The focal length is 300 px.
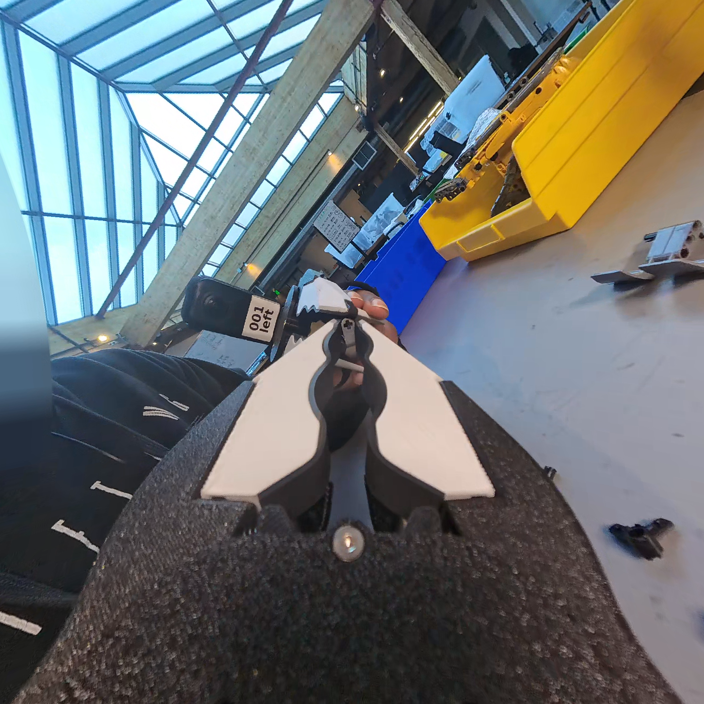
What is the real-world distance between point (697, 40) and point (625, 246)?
26.6 centimetres

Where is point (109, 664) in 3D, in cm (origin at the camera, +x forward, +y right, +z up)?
(3.9, -3.2, -4.1)

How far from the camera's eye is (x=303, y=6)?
4992 mm

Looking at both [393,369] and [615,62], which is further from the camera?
[615,62]

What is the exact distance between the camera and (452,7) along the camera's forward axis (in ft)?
16.079

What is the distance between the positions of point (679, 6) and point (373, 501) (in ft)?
1.713

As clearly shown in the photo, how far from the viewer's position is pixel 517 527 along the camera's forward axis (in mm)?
58

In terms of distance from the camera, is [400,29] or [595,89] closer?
[595,89]

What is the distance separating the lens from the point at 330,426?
38.2 cm

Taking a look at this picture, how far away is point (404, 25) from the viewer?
4203mm

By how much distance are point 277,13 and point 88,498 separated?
5.903 meters

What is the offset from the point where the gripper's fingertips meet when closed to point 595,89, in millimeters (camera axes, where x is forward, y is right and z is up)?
(113, 219, 222)

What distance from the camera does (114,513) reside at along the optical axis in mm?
224

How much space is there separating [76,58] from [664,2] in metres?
6.412

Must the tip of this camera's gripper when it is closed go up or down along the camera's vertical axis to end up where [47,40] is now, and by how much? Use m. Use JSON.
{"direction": "up", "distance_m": 3.732}

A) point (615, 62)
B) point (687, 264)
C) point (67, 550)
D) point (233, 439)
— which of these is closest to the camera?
point (233, 439)

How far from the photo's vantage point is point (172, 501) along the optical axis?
6.2 cm

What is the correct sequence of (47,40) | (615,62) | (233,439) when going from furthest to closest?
1. (47,40)
2. (615,62)
3. (233,439)

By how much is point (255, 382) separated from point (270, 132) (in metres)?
5.722

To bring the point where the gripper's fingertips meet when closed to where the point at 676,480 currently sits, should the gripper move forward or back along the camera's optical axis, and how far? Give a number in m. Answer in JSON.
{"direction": "back", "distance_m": 0.044}

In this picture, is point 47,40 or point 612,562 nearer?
point 612,562

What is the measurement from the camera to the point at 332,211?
224.2 cm

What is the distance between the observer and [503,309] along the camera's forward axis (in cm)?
28.7

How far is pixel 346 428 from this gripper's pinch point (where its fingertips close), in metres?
0.244

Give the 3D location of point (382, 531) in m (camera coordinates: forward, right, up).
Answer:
(0.209, 0.022, -0.127)

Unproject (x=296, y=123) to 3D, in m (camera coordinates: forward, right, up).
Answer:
(4.534, -0.858, 3.509)

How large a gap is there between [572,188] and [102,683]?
39.4 cm
